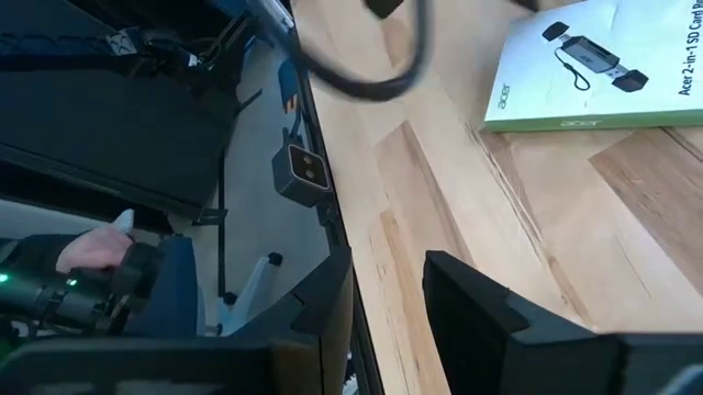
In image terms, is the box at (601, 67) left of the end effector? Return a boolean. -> False
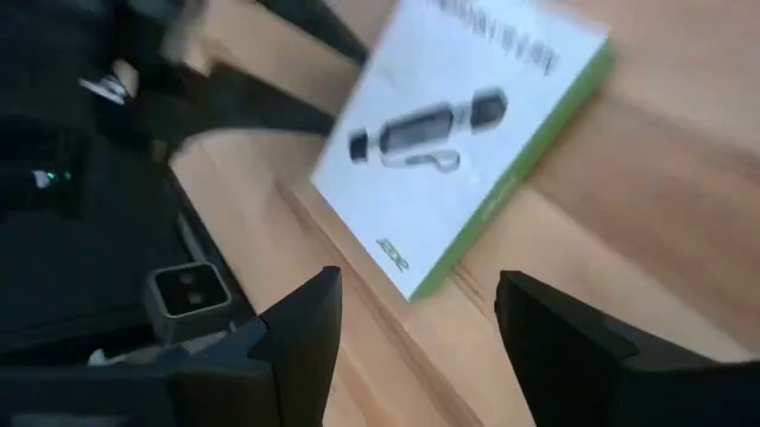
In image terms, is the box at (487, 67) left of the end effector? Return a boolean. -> False
